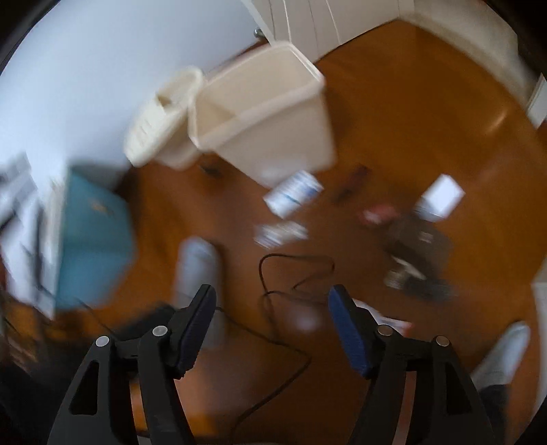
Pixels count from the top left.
3D distance between the bin located at (274, 130) and the blue box located at (92, 236) ... 73.7 centimeters.
3D dist the round tub located at (161, 127) to the spot at (319, 403) ... 79.7 centimeters.
the spot at (187, 85) distance to camera ... 55.7 centimeters.
